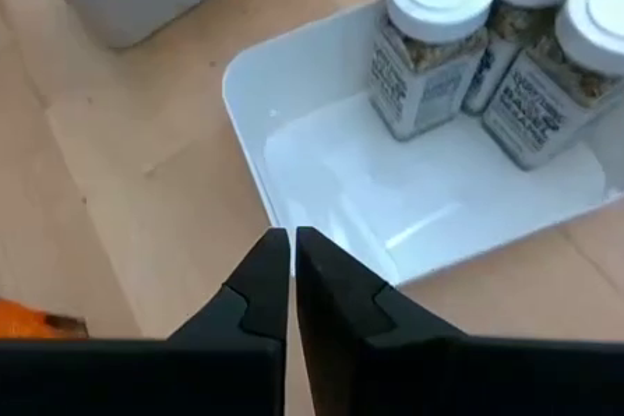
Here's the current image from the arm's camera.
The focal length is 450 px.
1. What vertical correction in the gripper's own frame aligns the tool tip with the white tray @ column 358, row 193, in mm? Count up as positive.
-58
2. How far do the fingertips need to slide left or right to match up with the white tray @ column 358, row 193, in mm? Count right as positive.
58
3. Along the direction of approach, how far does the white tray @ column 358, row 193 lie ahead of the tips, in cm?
16
